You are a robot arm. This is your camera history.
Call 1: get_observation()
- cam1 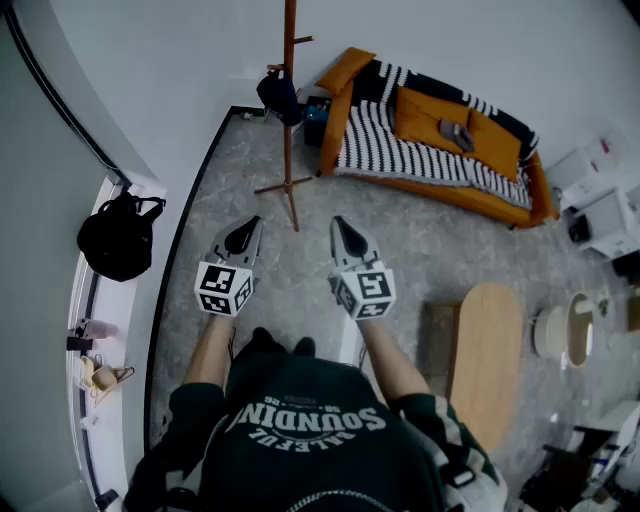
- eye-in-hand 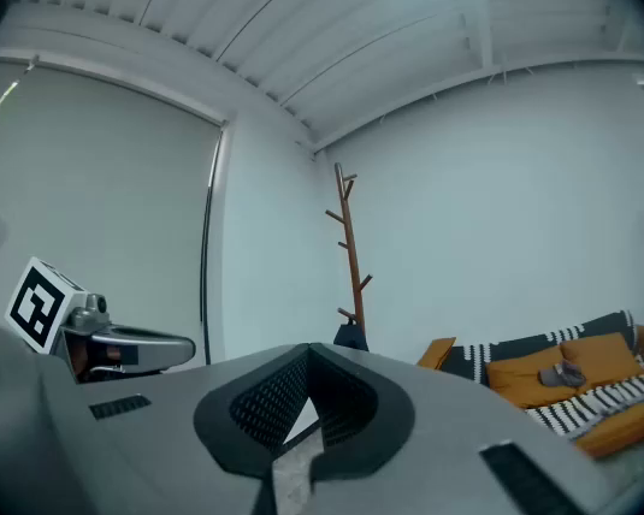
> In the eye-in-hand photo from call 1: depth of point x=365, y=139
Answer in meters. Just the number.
1.44
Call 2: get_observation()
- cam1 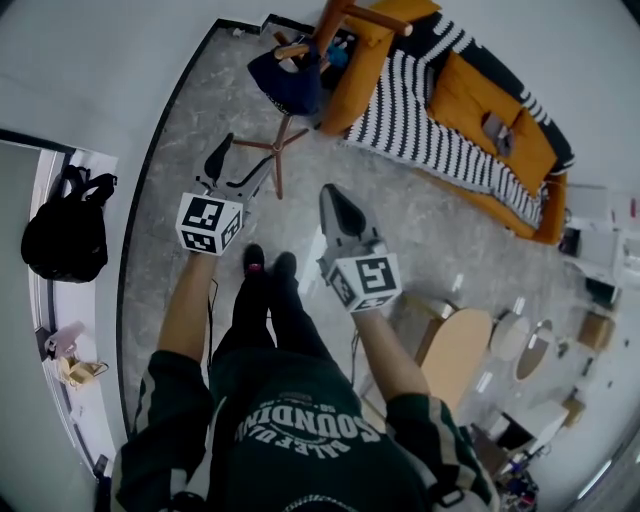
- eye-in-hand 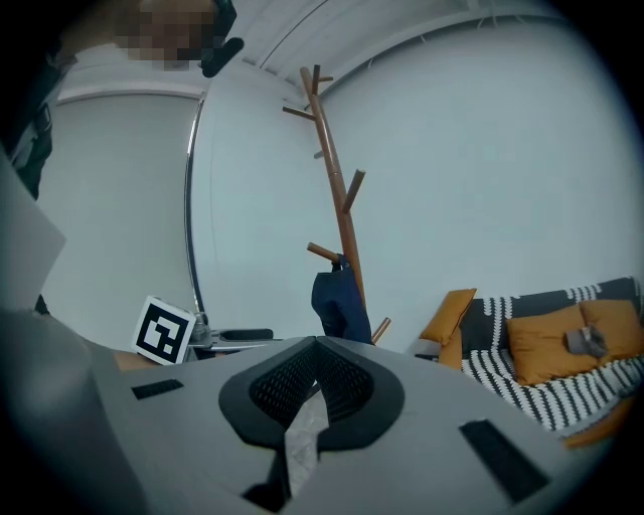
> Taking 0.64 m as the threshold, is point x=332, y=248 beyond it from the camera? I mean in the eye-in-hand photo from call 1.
yes
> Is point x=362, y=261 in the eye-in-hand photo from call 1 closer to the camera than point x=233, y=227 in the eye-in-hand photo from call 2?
no
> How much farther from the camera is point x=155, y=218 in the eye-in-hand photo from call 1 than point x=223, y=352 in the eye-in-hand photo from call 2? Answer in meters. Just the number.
0.58
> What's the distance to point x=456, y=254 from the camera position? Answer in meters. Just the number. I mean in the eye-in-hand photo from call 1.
0.98
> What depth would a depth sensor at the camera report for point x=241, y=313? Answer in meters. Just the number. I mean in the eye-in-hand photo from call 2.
0.66
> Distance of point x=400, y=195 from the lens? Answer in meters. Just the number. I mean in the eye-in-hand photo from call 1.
1.22
